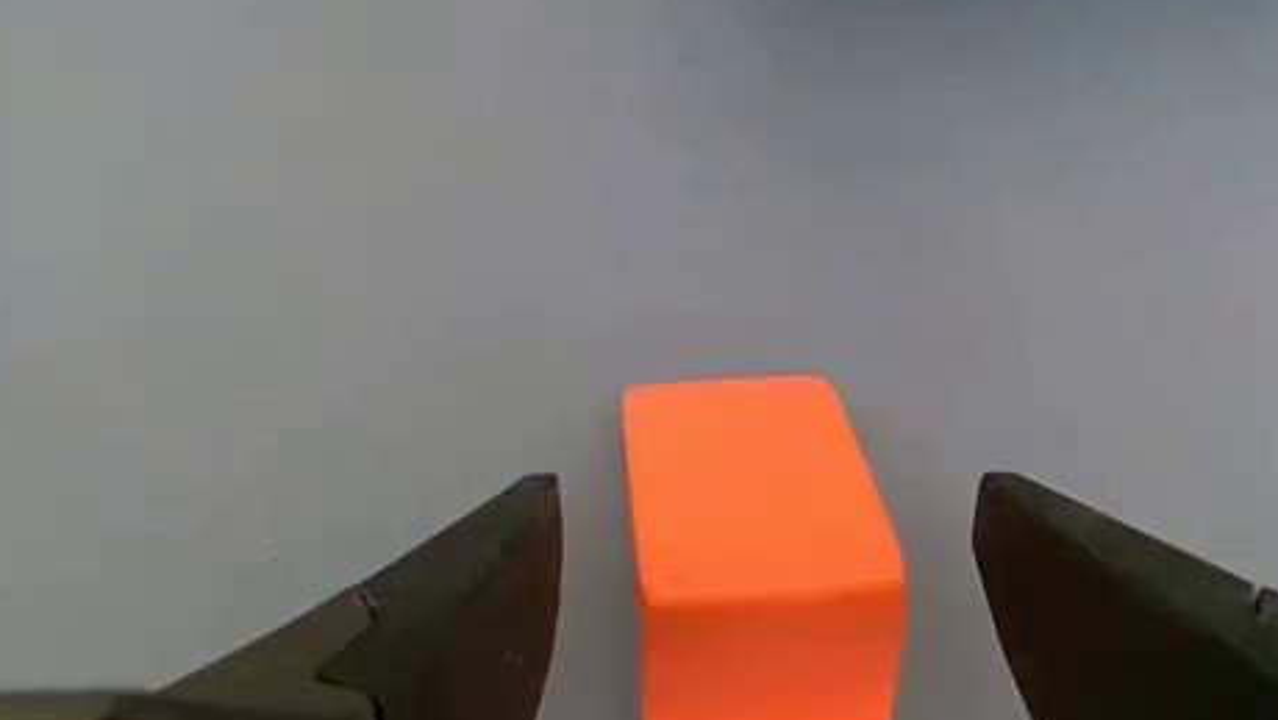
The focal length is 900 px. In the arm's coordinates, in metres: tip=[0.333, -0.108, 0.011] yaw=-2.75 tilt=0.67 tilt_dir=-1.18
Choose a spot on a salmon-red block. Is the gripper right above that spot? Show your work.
Salmon-red block: at (757, 579)
Spot straight below the gripper: (769, 506)
Error right in the image ≈ -0.002 m
Error up in the image ≈ -0.009 m
Image right, in the arm's axes = (cos(yaw), sin(yaw)) = (cos(-2.75), sin(-2.75)) = (-0.924, -0.382)
Image up, in the arm's axes = (-sin(yaw), cos(yaw)) = (0.382, -0.924)
Move = error right × image right + error up × image up = -0.002 × (-0.924, -0.382) + (-0.009) × (0.382, -0.924) = (-0.002, 0.009) m
Target = tip + move = (0.333, -0.108) + (-0.002, 0.009) = (0.331, -0.099) m
Distance to move = √((-0.002)² + 0.009²) = 0.009 m
Lined up (within 0.02 m)? 0.009 < 0.02, so yes
